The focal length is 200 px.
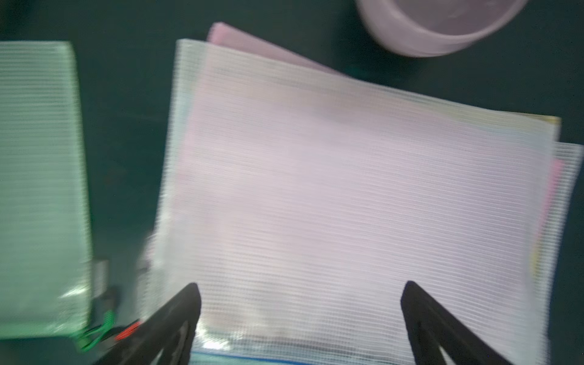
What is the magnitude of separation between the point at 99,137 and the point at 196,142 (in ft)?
0.266

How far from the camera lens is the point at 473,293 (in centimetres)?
19.8

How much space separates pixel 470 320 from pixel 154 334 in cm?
26.4

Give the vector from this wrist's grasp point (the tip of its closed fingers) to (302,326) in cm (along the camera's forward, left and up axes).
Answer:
(8.6, -0.4, -6.8)

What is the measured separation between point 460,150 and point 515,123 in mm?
63

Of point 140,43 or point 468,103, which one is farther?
point 468,103

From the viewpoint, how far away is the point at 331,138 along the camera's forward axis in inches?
7.42

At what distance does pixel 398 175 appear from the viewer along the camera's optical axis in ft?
0.627

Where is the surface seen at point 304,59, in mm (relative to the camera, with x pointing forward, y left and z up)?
(191, -12, 106)

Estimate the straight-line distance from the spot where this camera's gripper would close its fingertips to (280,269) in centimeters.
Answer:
8.8

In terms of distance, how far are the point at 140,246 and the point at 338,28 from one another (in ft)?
0.859

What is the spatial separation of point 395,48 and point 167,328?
22.3 cm

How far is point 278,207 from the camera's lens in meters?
0.182

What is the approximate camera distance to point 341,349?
7.38 inches

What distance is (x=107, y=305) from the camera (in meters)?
0.178

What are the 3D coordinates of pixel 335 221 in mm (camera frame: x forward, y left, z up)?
(185, -39, -34)

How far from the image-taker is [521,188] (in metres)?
0.198

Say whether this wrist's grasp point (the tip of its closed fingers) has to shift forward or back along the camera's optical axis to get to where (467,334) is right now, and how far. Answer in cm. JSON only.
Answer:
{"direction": "back", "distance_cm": 3.0}

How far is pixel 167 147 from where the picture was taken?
0.594 ft

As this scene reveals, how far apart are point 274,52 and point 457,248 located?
249 mm

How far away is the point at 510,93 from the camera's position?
209 millimetres

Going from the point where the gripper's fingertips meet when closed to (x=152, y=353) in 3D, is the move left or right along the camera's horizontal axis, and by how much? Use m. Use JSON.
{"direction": "left", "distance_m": 0.051}

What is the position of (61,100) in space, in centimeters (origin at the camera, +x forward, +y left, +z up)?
(17.1, 19.3, 6.3)
